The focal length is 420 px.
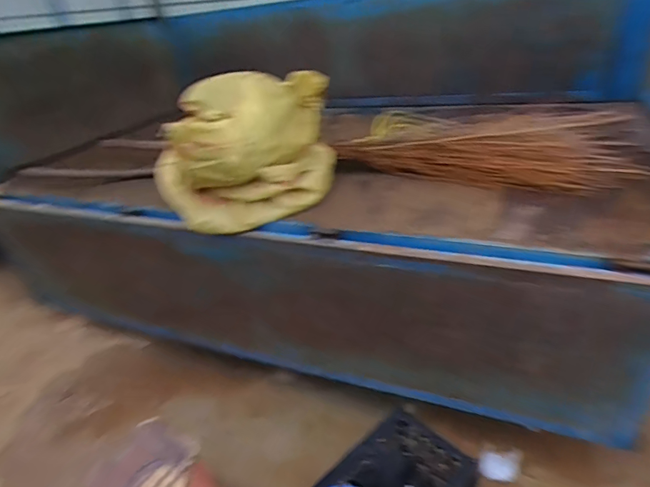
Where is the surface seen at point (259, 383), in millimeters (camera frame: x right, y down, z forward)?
(-271, 578, 1742)

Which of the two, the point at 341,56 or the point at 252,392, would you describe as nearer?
the point at 252,392

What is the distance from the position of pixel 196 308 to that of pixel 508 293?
110.3cm

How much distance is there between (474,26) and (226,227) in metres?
1.734

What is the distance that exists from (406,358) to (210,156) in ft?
3.030

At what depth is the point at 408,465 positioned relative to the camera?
1.039 metres

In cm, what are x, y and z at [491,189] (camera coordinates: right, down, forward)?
(55.8, -18.1, 141.3)

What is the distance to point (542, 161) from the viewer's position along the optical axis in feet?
4.548

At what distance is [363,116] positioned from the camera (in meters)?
2.227

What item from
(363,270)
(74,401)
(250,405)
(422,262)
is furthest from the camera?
(74,401)

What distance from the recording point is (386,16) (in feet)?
6.919

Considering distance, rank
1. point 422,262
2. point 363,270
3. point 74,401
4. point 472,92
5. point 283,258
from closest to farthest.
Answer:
point 422,262 < point 363,270 < point 283,258 < point 74,401 < point 472,92

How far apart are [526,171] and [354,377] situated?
96.8 centimetres

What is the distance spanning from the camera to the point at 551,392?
3.836 ft

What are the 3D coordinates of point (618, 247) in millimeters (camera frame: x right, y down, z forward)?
(745, 10, 1069)

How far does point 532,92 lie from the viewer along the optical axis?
2243 millimetres

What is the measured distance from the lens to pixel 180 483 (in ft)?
3.914

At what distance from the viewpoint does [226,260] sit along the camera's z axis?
1.476 meters

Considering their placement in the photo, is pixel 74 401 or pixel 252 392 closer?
pixel 252 392

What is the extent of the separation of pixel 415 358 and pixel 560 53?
1.782 meters

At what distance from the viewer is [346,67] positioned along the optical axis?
2172 mm

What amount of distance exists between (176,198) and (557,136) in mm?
1254
